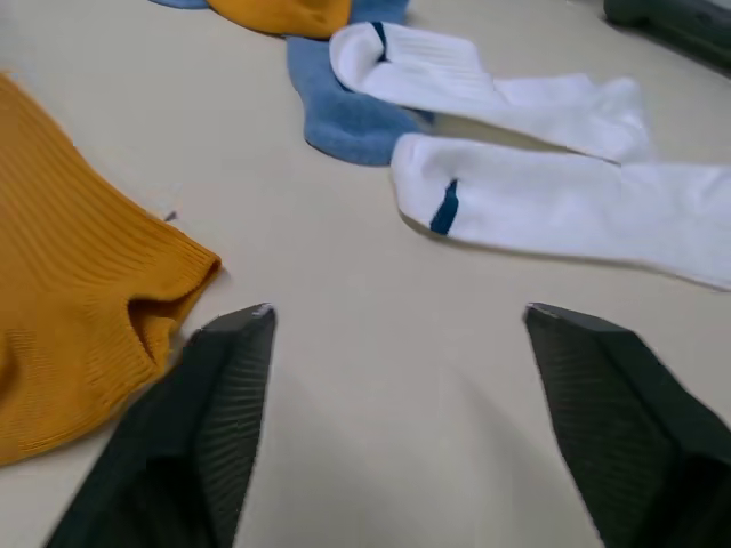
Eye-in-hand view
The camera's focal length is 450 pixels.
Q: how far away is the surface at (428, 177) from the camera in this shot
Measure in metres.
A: ~0.201 metres.
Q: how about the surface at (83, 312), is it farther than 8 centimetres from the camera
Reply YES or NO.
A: YES.
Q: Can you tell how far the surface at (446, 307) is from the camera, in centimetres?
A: ~17.0 centimetres.
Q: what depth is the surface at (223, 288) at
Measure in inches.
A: ~6.2 inches.
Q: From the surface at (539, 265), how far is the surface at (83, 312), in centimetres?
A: ~17.2 centimetres.
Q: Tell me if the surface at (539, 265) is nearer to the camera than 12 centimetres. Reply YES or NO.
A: NO.
